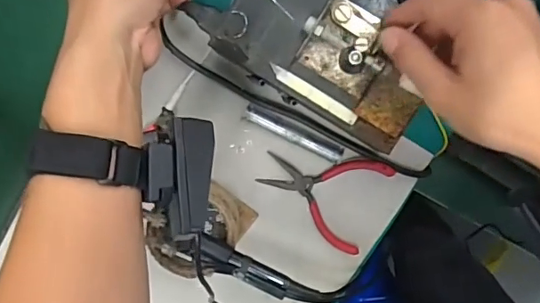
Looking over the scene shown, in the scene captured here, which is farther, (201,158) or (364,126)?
(364,126)

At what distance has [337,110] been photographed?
41.5cm

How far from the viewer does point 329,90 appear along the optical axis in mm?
418

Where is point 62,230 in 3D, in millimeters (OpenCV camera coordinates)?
(-107, 41, 262)

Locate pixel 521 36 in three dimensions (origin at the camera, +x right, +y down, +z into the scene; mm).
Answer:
(139, -63, 278)

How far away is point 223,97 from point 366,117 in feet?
0.489

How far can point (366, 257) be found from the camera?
1.674ft

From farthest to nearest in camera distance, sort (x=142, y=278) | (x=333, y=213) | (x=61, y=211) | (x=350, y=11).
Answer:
(x=333, y=213)
(x=350, y=11)
(x=142, y=278)
(x=61, y=211)

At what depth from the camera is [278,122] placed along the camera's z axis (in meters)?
0.486

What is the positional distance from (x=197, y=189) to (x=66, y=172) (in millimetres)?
72

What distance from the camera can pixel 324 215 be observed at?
1.645 feet

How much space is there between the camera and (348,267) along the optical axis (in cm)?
51.3

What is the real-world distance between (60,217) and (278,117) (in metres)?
0.261

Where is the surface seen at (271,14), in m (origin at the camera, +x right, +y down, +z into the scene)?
(0.002, -0.113, 0.417)

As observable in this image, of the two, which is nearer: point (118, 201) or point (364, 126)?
point (118, 201)

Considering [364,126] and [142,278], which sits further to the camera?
[364,126]

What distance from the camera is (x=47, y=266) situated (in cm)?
25.4

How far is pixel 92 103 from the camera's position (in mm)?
280

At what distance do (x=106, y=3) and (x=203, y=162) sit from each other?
0.107m

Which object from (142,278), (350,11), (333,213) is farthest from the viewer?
(333,213)

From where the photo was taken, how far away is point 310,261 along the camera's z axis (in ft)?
1.695

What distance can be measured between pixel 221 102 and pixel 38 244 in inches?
10.35

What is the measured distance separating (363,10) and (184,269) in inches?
11.03
